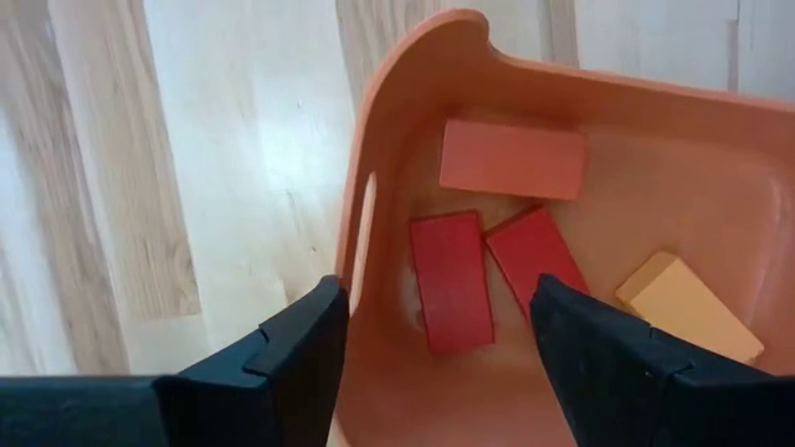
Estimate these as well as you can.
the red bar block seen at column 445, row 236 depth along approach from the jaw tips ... 75 millimeters
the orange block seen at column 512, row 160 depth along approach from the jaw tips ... 79 millimeters
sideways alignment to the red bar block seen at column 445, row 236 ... Right 10 millimeters
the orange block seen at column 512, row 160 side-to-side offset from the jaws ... Right 38 millimeters
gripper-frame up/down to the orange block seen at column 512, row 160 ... Up 23 millimeters
